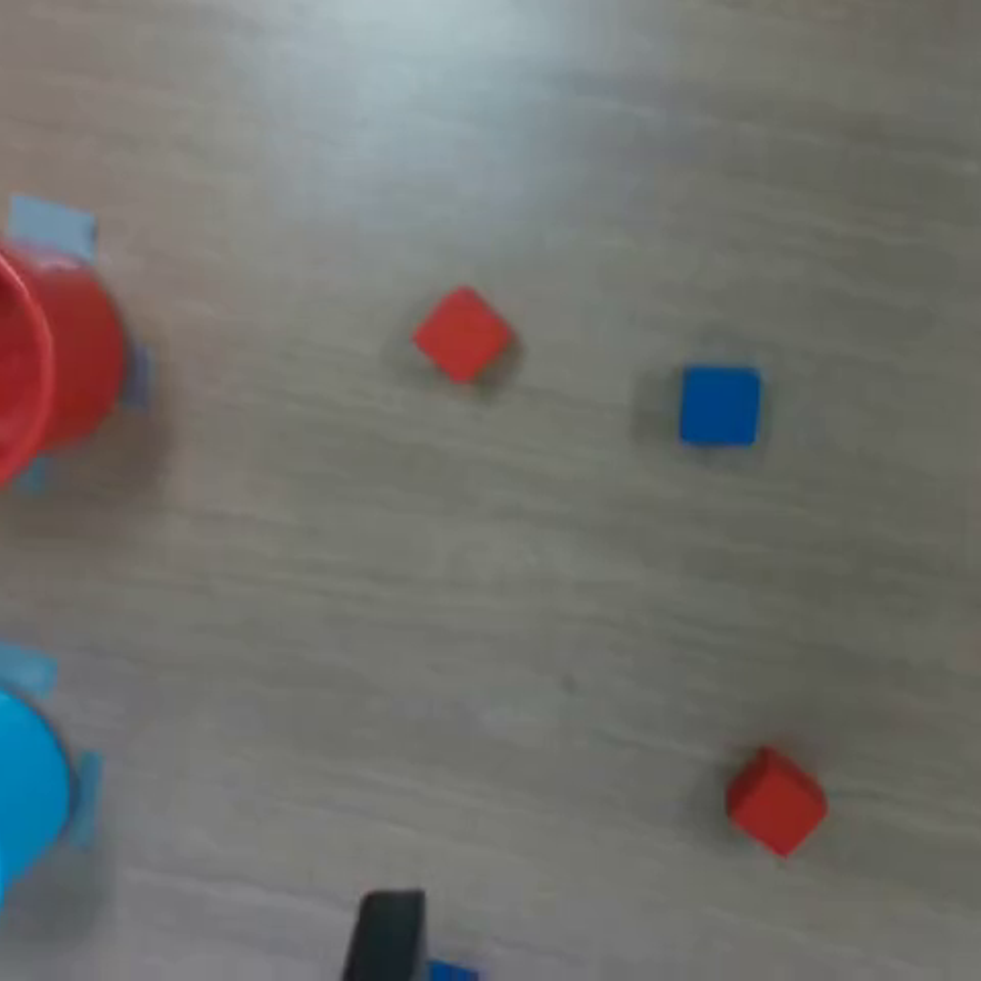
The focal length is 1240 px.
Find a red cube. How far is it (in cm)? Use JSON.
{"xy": [775, 798], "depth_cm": 45.3}
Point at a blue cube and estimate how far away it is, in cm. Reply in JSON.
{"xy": [720, 397], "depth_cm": 42.7}
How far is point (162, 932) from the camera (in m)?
0.52
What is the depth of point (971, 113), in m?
0.43
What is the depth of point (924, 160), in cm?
43.1
